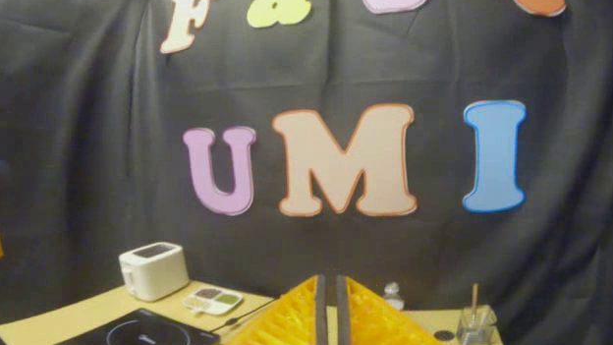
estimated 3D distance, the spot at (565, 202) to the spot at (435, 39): 60.6 centimeters
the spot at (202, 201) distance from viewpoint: 98.0 centimeters
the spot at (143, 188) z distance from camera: 107.9 centimeters
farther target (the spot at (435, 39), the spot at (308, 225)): The spot at (308, 225)
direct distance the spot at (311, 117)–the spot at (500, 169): 51.6 centimeters
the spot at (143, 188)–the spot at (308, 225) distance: 66.0 centimeters
